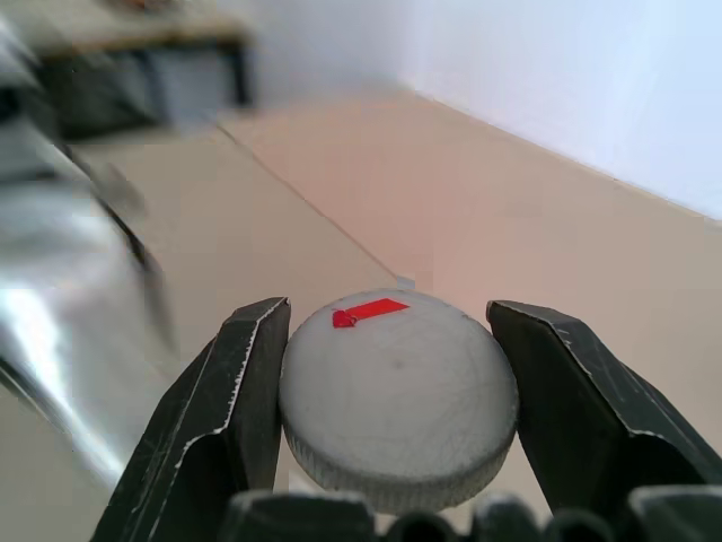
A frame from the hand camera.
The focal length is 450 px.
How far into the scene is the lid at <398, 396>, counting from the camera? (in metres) 0.078 m
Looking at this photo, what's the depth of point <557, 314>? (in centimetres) 8.0 cm
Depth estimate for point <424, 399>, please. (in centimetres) 7.8 cm
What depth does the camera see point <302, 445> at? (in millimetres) 74 mm
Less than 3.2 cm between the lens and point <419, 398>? nope
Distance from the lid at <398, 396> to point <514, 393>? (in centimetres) 2.2 cm
